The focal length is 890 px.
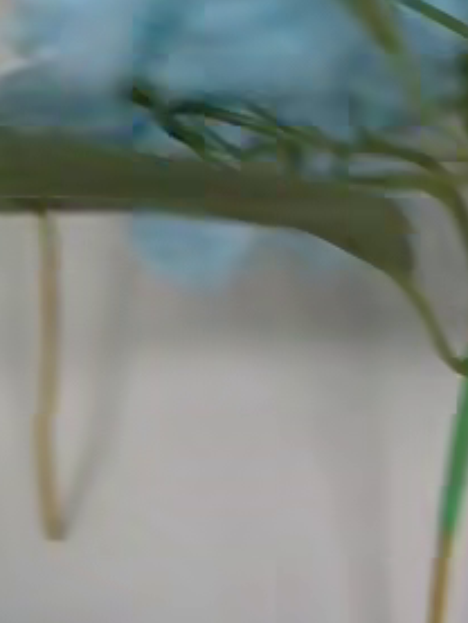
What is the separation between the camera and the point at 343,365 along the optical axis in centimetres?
20.7

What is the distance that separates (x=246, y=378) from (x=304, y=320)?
2.0 cm

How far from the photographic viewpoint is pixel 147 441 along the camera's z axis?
8.74 inches

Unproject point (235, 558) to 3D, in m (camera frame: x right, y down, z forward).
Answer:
(0.000, 0.062, 0.224)

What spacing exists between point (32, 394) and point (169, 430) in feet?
0.12

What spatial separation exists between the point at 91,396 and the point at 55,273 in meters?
0.03

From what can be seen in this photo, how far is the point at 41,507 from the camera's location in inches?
9.16

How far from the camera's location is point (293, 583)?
0.22 meters

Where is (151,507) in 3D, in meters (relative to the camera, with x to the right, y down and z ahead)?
(-0.021, 0.049, 0.226)

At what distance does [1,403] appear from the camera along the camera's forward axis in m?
0.23

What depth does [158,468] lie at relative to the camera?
22.3 centimetres

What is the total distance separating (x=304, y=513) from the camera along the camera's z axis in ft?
0.71

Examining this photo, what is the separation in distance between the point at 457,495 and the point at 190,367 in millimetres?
69

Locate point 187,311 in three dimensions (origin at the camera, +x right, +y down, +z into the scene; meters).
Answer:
(-0.011, 0.000, 0.212)

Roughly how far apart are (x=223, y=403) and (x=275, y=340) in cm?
2.1

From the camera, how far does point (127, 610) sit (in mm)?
234

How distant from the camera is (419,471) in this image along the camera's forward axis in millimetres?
209
